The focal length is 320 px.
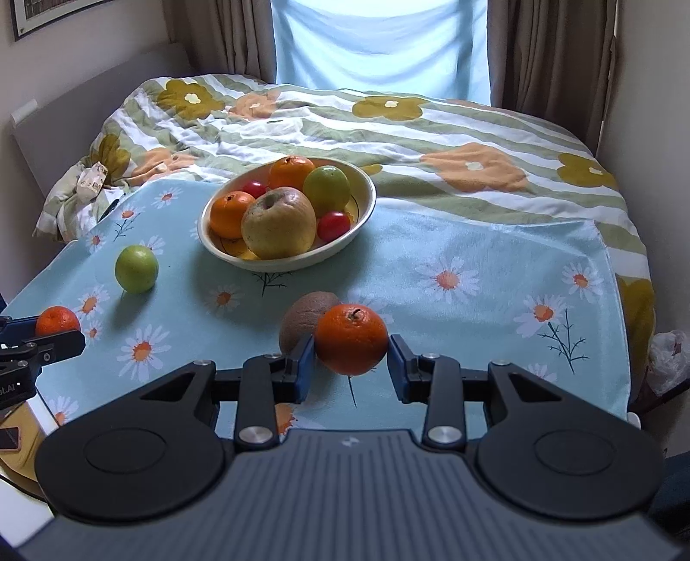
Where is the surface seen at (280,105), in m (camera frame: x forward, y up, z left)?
(1.156, 0.646, 0.272)

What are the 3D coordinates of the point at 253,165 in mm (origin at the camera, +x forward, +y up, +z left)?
(879, 294, 279)

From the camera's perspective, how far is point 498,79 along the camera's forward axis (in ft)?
3.713

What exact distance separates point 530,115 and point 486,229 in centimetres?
111.4

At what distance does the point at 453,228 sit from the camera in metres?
0.344

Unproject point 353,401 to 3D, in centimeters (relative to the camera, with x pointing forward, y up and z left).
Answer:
(22.1, -9.9, -0.4)

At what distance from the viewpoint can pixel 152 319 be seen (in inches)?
11.12

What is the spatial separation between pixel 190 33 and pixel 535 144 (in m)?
1.784

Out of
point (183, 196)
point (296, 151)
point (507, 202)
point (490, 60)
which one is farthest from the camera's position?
point (490, 60)

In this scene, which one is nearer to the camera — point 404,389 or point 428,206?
point 404,389

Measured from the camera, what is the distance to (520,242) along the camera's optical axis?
0.323 metres

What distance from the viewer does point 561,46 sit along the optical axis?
2.805 feet

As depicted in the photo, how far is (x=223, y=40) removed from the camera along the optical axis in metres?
1.296

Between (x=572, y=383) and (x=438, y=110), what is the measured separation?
1.032 m

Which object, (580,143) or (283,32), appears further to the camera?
(283,32)

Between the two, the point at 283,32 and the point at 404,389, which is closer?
the point at 404,389

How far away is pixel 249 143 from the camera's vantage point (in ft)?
3.223

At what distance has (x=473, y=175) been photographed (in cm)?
72.8

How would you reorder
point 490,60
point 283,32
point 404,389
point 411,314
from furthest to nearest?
point 283,32, point 490,60, point 411,314, point 404,389

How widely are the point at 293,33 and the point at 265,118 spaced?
26.73 inches

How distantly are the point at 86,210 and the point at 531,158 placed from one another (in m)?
1.440

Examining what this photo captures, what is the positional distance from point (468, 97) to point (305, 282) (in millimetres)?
1483

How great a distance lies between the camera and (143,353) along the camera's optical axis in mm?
254
